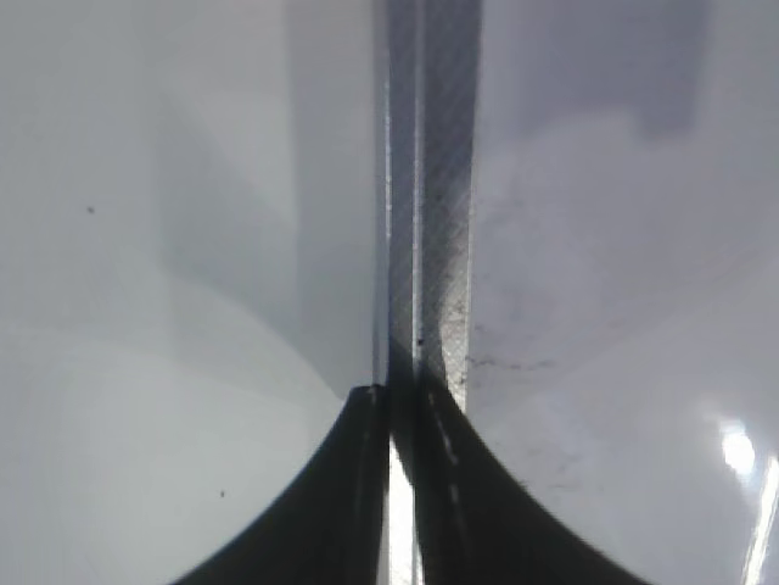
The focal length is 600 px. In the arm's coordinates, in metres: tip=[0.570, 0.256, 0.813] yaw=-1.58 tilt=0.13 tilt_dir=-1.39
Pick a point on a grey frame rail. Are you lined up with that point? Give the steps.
Grey frame rail: at (426, 219)
Going straight down, the gripper lands at: (398, 426)
Gap right in the picture: about 0.005 m
Gap up in the picture: about 0.045 m
Picture right, in the arm's axes = (cos(yaw), sin(yaw)) = (cos(-1.58), sin(-1.58)) = (-0.009, -1.000)
Picture up, in the arm's axes = (-sin(yaw), cos(yaw)) = (1.000, -0.009)
Move = gap right * picture right + gap up * picture up = 0.005 * (-0.009, -1.000) + 0.045 * (1.000, -0.009) = (0.045, -0.005) m
Target = tip + move = (0.570, 0.256) + (0.045, -0.005) = (0.615, 0.251) m
Distance to move = sqrt(0.045^2 + (-0.005)^2) = 0.045 m
Lined up (within 0.02 m)? 0.045 >= 0.02, so no
